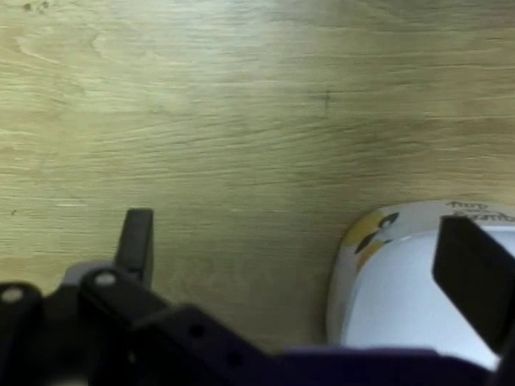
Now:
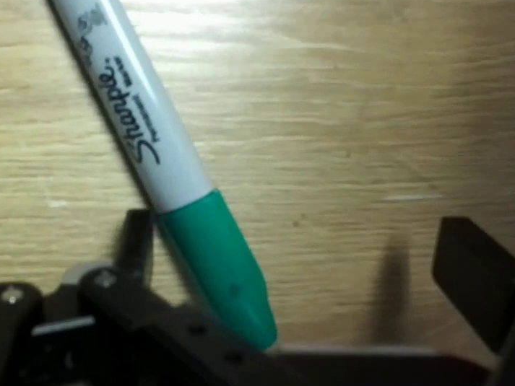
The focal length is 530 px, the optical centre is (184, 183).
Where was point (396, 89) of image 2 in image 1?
[59, 154]
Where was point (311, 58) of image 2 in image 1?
[13, 138]
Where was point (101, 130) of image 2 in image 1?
out of view
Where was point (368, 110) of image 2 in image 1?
[45, 163]
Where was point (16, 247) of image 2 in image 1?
out of view
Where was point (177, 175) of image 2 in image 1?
out of view
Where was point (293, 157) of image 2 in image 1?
[9, 184]
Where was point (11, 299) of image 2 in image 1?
on the gripper
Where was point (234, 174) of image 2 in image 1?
out of view
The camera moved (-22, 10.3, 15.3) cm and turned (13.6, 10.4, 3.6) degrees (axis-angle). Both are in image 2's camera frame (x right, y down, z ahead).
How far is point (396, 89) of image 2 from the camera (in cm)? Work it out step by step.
Match in image 1: (59, 154)
Lens distortion: small
Without the rotation = (59, 154) rotated by (-13.6, -10.4, -3.6) degrees = (-50, 295)
Parallax in x = -50 - 396 = -446 px
Pixels from centre = -50 - 184 = -234 px
Depth = (focal length · move right - pixels from centre · move ahead) / parallax = (530 · (-22) - (-234) · 15.3) / (-446) = (-11660 - (-3580.2)) / (-446) = -8079.8 / (-446) = 18.1 cm
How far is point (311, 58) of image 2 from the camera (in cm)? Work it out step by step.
Match in image 1: (13, 138)
Lens distortion: small
Without the rotation = (13, 138) rotated by (-13.6, -10.4, -3.6) degrees = (-103, 281)
Parallax in x = -103 - 311 = -414 px
Pixels from centre = -103 - 184 = -287 px
Depth = (focal length · move right - pixels from centre · move ahead) / parallax = (530 · (-22) - (-287) · 15.3) / (-414) = (-11660 - (-4391.1)) / (-414) = -7268.9 / (-414) = 17.6 cm
